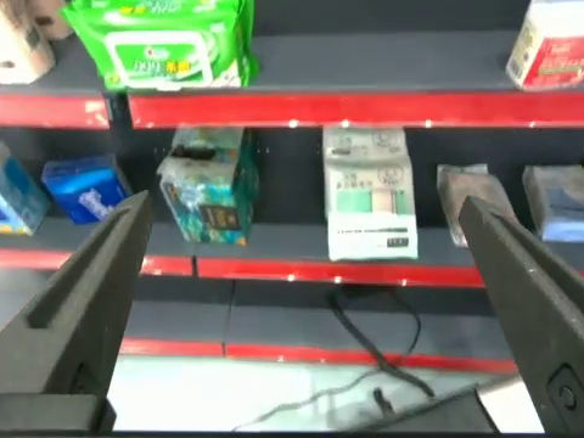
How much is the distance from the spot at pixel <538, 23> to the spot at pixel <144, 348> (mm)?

They're about 1124mm apart.

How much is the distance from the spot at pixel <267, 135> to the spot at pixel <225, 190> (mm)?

They're about 296mm apart.

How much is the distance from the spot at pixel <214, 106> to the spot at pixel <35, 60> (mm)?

They're about 250mm apart.

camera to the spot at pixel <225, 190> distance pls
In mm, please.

Its depth is about 701mm.

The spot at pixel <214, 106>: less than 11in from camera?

No

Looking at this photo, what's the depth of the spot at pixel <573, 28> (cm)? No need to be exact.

43cm.

